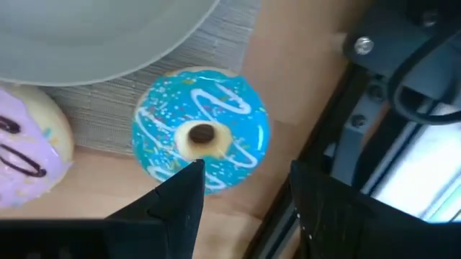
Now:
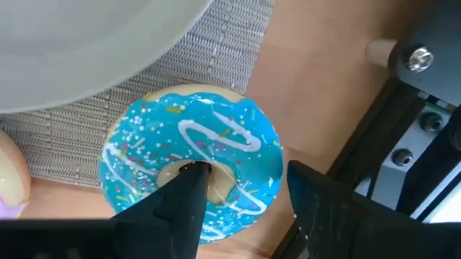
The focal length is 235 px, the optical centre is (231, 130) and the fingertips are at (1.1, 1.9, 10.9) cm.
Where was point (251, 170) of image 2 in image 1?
[244, 129]
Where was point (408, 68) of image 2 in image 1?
[355, 52]
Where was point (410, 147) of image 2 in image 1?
[364, 113]
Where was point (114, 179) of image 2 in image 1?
[144, 135]
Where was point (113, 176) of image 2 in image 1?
[143, 132]
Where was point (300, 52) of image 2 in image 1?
[280, 42]
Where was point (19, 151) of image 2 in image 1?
[67, 120]
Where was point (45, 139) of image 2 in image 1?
[86, 113]
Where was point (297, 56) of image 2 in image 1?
[278, 45]
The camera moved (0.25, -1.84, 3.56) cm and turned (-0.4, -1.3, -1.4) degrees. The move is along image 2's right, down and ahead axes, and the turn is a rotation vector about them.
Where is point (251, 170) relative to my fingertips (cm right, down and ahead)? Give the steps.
In image 1: (244, 129)
Lens distortion: small
With the camera's turn undone = (244, 129) rotated by (0.4, 1.3, 1.4) degrees = (249, 128)
Disparity in y = 128 - 170 = -42 px
Pixels from centre = 128 - 130 = -2 px
Depth = (focal length × move down - pixels from centre × move ahead) / disparity = (235 × (-1.84) - (-2) × 3.56) / (-42) = (-432.4 - (-7.12)) / (-42) = -425.28 / (-42) = 10.1 cm
Right of the camera = (x - centre x) × depth / focal length = (251 - 231) × 10.1 / 235 = 0.9 cm
Down from the camera = (y - centre y) × depth / focal length = (170 - 130) × 10.1 / 235 = 1.7 cm
From the fingertips = (right, down, depth) - fingertips = (0.9, 1.7, 10.1) - (1.1, 1.9, 10.9) = (-0.2, -0.2, -0.8) cm
Between the fingers? yes
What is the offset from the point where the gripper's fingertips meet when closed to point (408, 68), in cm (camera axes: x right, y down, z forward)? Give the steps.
In image 1: (355, 52)
Lens distortion: small
With the camera's turn undone = (355, 52) rotated by (0.4, 1.3, 1.4) degrees = (364, 52)
Disparity in x = 364 - 408 = -44 px
Pixels from centre = 364 - 231 = 133 px
Depth = (focal length × move right - pixels from centre × move ahead) / disparity = (235 × 0.25 - 133 × 3.56) / (-44) = (58.75 - 473.48) / (-44) = -414.73 / (-44) = 9.4 cm
Right of the camera = (x - centre x) × depth / focal length = (408 - 231) × 9.4 / 235 = 7.1 cm
Down from the camera = (y - centre y) × depth / focal length = (68 - 130) × 9.4 / 235 = -2.5 cm
From the fingertips = (right, down, depth) - fingertips = (7.1, -2.5, 9.4) - (1.1, 1.9, 10.9) = (6.0, -4.4, -1.5) cm
Between the fingers? no
